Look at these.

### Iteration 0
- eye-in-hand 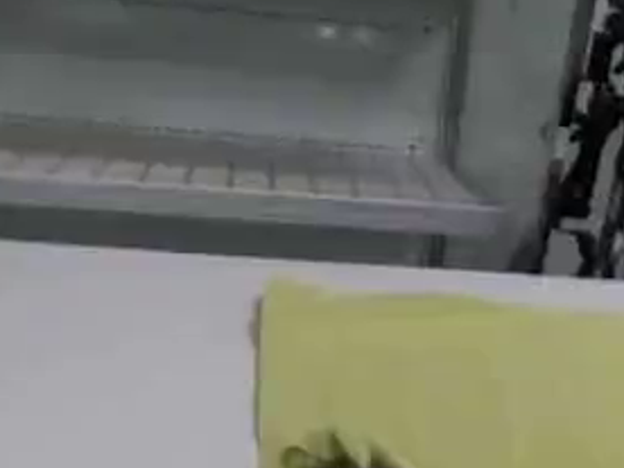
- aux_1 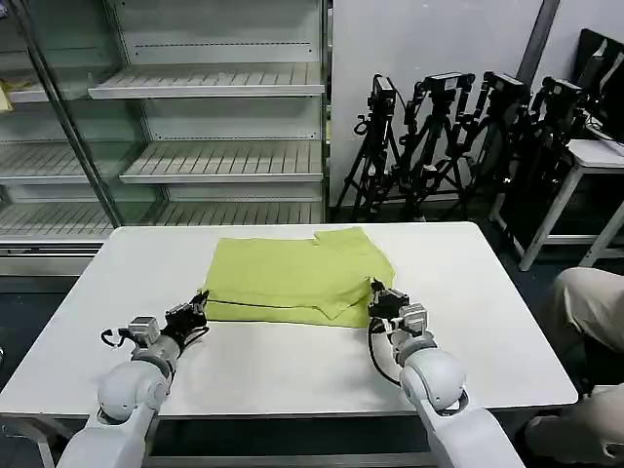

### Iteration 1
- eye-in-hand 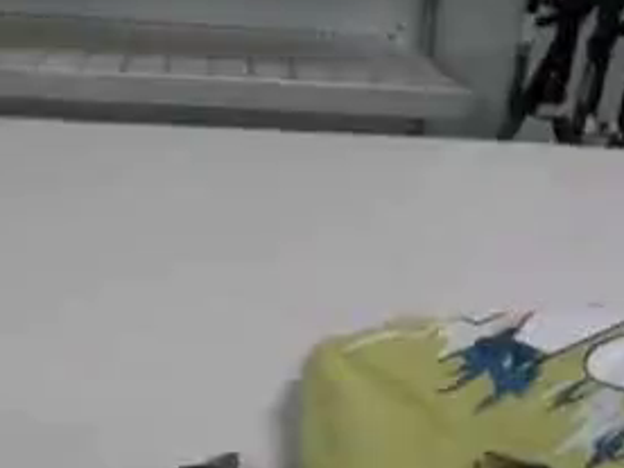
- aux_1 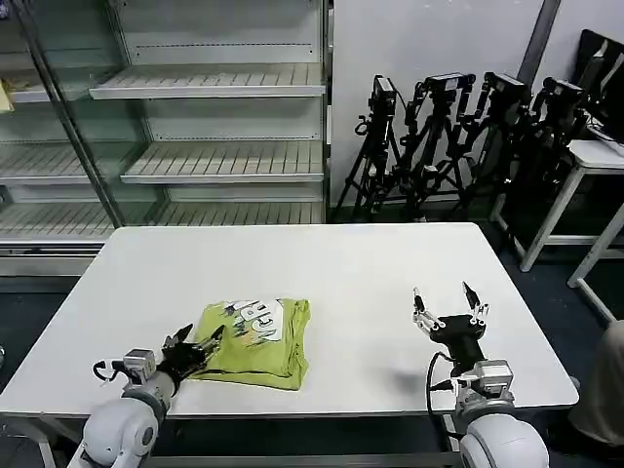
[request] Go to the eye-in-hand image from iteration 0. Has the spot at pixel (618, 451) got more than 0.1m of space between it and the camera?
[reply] Yes
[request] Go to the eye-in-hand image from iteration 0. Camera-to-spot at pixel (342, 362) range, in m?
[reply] 0.374m
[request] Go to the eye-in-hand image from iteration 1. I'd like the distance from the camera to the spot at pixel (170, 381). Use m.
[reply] 0.275m
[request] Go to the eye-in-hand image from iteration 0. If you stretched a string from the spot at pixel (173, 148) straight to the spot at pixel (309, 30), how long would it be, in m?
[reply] 0.310m
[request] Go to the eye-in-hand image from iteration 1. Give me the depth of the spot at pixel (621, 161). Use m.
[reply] 0.583m
